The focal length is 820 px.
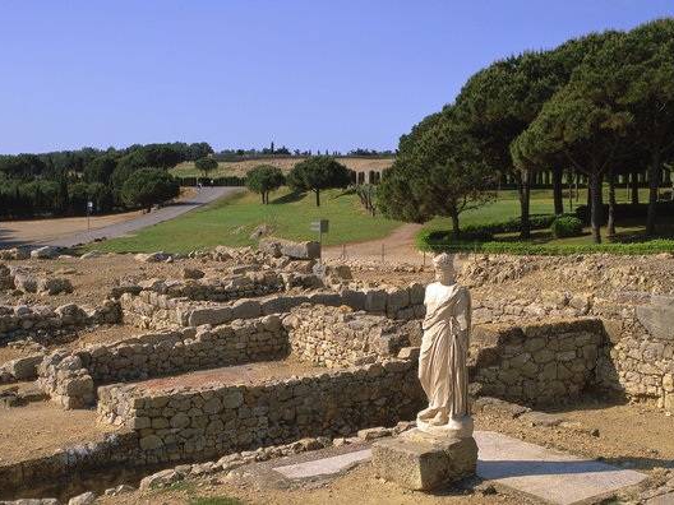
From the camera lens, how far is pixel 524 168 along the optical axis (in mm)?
38012

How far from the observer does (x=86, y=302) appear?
2231 centimetres

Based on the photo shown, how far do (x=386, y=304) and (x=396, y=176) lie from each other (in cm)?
2266

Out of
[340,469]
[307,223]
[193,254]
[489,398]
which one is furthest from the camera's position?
[307,223]

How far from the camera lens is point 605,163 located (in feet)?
120

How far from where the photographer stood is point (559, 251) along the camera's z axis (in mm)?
33740

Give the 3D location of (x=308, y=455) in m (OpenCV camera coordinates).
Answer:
(-0.34, 2.43, 9.72)

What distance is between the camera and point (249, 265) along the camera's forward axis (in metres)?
27.8

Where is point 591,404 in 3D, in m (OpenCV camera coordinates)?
(4.11, 2.46, 13.29)

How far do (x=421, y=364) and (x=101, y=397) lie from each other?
5807 millimetres

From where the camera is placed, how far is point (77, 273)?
27718 millimetres

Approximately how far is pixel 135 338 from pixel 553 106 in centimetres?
2582

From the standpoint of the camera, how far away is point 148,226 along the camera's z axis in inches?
2463

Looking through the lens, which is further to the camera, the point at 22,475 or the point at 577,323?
the point at 577,323

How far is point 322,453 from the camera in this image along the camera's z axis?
9772 millimetres

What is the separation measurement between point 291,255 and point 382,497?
2315cm

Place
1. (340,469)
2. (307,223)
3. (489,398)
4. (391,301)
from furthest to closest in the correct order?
(307,223)
(391,301)
(489,398)
(340,469)

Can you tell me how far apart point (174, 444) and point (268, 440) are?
1404mm

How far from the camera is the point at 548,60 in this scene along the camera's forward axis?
138 feet

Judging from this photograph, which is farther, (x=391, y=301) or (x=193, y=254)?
(x=193, y=254)

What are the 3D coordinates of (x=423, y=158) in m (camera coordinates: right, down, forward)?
(4.30, -4.69, 40.92)

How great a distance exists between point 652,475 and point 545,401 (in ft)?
14.8

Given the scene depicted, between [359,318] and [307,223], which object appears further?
[307,223]
